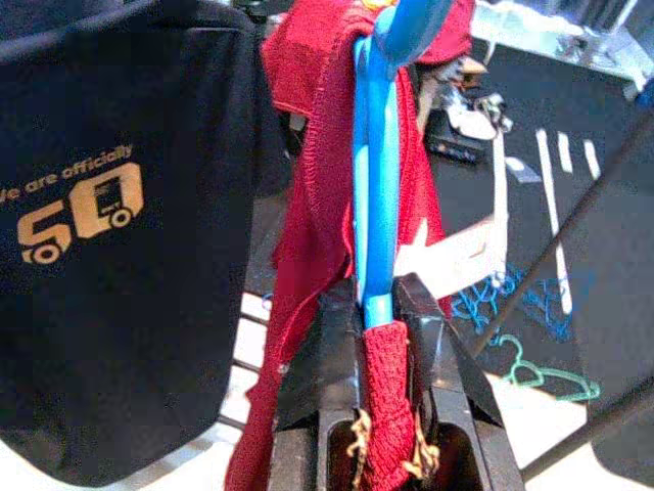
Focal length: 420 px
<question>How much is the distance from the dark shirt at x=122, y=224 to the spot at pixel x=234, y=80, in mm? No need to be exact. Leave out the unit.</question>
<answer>174</answer>
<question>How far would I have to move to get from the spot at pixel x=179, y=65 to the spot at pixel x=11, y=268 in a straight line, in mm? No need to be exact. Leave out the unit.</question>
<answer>219</answer>
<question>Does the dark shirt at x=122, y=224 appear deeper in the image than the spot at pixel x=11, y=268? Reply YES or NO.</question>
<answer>YES.</answer>
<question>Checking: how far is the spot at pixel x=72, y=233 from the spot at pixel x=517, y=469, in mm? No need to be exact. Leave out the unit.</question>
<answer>398</answer>
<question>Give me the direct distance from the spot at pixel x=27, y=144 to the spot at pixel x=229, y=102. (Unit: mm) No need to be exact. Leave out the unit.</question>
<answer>171</answer>
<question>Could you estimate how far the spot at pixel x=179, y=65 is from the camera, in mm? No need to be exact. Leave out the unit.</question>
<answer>347</answer>
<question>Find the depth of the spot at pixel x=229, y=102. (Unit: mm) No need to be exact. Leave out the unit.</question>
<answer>398</answer>
